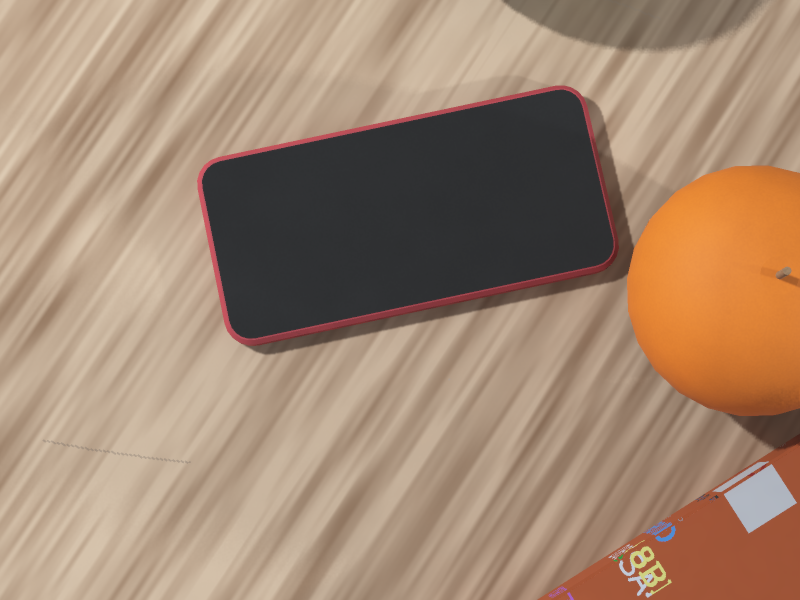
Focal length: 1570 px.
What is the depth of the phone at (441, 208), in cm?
55.7
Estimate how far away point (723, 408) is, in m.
0.509
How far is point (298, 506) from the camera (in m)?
0.551
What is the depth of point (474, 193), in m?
0.555
